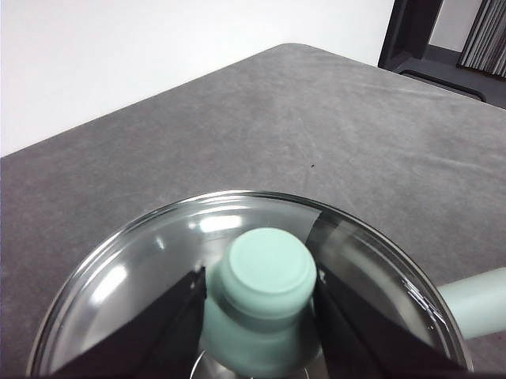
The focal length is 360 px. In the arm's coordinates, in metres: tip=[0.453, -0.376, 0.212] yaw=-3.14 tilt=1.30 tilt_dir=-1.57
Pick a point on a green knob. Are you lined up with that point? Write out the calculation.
Green knob: pixel (268, 272)
Going straight down, the gripper lands at: (261, 275)
Gap right in the image ≈ 0.002 m
Gap up in the image ≈ -0.009 m
Image right, in the arm's axes = (cos(yaw), sin(yaw)) = (cos(-3.14), sin(-3.14)) = (-1.000, -0.002)
Image up, in the arm's axes = (-sin(yaw), cos(yaw)) = (0.002, -1.000)
Move = gap right · image right + gap up · image up = 0.002 · (-1.000, -0.002) + (-0.009) · (0.002, -1.000) = (-0.002, 0.009) m
Goal = tip + move = (0.453, -0.376) + (-0.002, 0.009) = (0.451, -0.367) m
Length of the move = √((-0.002)² + 0.009²) = 0.009 m
Lined up (within 0.02 m)? 0.009 < 0.02, so yes
